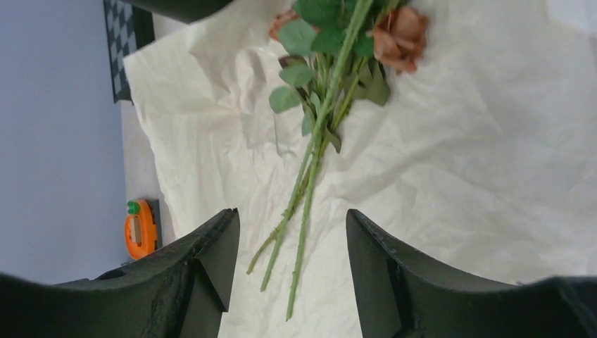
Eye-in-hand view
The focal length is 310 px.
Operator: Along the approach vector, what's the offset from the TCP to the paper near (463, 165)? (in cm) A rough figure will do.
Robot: ~6 cm
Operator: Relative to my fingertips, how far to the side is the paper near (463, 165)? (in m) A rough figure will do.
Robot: right by 0.12 m
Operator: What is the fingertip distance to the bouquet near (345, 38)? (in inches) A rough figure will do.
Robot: ~6 in
